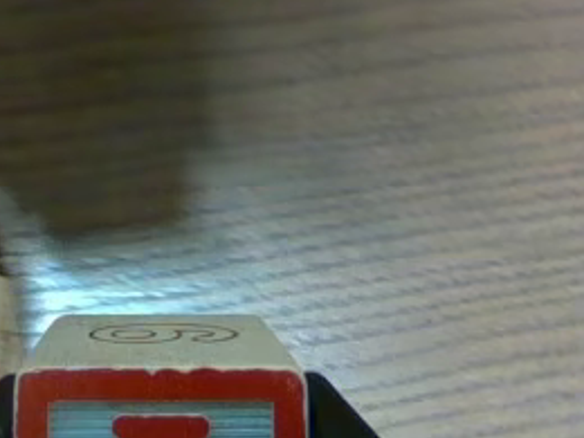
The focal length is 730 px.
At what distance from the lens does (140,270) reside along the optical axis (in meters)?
0.131

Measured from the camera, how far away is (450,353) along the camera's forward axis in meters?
0.156

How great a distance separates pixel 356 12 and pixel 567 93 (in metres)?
0.045

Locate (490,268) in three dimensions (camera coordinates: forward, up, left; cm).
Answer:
(15.3, -0.9, -3.7)

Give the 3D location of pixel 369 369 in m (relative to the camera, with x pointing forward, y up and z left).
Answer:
(0.152, -0.029, -0.014)

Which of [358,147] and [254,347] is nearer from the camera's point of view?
[254,347]

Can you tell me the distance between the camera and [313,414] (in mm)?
83

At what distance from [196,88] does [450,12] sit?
0.048 meters

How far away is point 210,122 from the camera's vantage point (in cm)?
12.7

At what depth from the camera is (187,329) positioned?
0.095 metres

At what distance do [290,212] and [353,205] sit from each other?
0.040 ft

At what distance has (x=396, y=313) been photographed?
150 millimetres

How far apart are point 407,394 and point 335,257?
0.112 feet

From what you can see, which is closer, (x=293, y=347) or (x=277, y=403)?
(x=277, y=403)

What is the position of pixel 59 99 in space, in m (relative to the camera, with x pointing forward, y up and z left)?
(0.118, 0.020, 0.039)

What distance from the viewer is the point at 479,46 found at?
0.455ft

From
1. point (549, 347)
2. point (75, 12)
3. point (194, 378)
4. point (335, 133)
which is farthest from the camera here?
point (549, 347)

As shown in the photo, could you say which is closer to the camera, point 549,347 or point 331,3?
point 331,3

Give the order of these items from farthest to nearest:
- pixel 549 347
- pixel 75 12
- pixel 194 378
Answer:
pixel 549 347 → pixel 75 12 → pixel 194 378

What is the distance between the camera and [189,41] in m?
0.122

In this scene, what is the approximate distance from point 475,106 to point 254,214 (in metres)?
0.045

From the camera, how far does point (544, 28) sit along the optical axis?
141 mm
